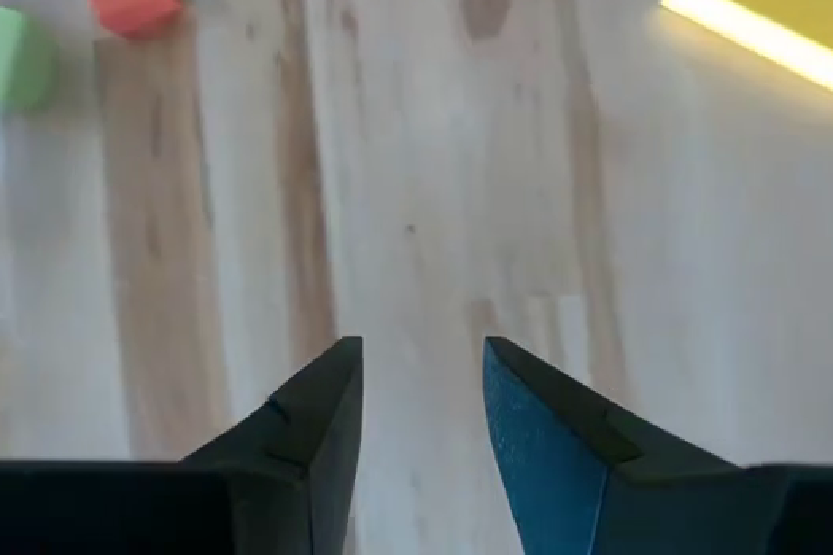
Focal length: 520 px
Q: Spin the picture a full turn in its own plane. Which side of the red wedge block at (137,7) is the green block at (0,67) on then, left or right?
A: left
Q: Which word, right or left, makes 'the red wedge block at (137,7) is not to the ___ of the gripper' true from the camera's view?
A: right
